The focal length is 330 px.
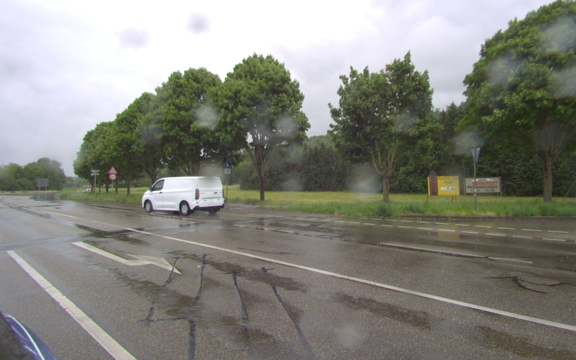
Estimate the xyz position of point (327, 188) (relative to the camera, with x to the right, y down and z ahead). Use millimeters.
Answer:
(6827, 1373, 56570)

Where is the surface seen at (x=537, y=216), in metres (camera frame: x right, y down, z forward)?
(10.53, 1.52, 13.68)

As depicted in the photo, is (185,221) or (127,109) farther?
(127,109)

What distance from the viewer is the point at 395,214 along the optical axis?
597 inches

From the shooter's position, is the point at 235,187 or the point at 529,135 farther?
the point at 529,135

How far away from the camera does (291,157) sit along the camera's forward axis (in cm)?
2674

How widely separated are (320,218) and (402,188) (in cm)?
3257

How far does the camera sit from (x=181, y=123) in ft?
91.6

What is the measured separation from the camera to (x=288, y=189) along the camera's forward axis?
63.5m

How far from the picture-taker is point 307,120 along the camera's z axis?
2393 cm

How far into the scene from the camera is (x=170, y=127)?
27281 mm

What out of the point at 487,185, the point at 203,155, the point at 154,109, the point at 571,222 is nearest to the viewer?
the point at 571,222

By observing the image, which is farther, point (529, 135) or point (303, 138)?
point (303, 138)

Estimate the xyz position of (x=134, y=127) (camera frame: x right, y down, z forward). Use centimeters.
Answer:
(-1672, -560, 3572)

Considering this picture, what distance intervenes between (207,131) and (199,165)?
952 cm

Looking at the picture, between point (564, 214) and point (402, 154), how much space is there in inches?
354

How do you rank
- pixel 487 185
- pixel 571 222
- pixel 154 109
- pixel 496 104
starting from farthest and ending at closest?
pixel 154 109
pixel 487 185
pixel 496 104
pixel 571 222

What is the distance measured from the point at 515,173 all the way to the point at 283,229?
3616 centimetres

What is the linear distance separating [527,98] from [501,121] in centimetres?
154

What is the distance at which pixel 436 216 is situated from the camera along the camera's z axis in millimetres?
14422

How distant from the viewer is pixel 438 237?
2223 centimetres

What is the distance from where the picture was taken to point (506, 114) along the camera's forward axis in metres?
17.6

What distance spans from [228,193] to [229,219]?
1.57 metres
